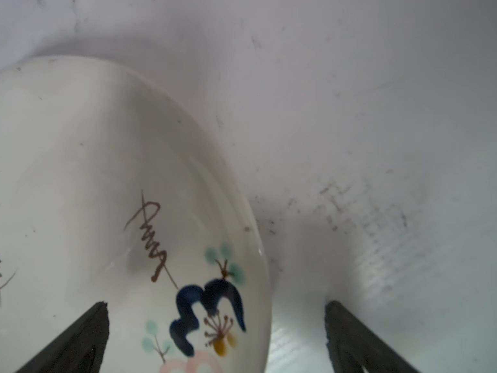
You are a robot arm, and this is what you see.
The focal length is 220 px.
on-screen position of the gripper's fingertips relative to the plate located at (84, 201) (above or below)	below
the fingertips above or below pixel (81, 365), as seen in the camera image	above
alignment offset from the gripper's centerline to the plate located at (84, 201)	left by 0.071 metres, then up by 0.028 metres
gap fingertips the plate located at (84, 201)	0.087 metres
